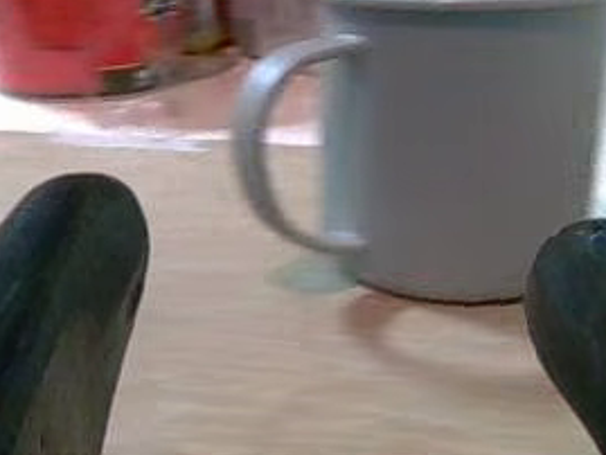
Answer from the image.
Prompt: How far off is the mug located at (456, 120) from whoever took this picture? Give it in inches. Use a full sentence.
Response: Measured from the camera, the mug located at (456, 120) is 9 inches away.

Prompt: How far do you reckon pixel (88, 12) is from the mug located at (456, 120)? Give it in inches. Use a full sentence.
Response: A straight line from pixel (88, 12) to the mug located at (456, 120) would be 11 inches long.

Prompt: How far back from the lens is pixel (548, 59)? Give it in inches. Use a full sentence.
Response: In this image, the depth of pixel (548, 59) is roughly 9 inches.

Prompt: Camera-to-pixel (413, 70) range? Give it in inches. Use a full sentence.
Response: In this image, the depth of pixel (413, 70) is roughly 9 inches.

Prompt: what's the real distance pixel (580, 201) to pixel (548, 59)
Give it in inches. Use a full sentence.
Response: Taking depth into account, pixel (580, 201) and pixel (548, 59) are 2 inches apart.

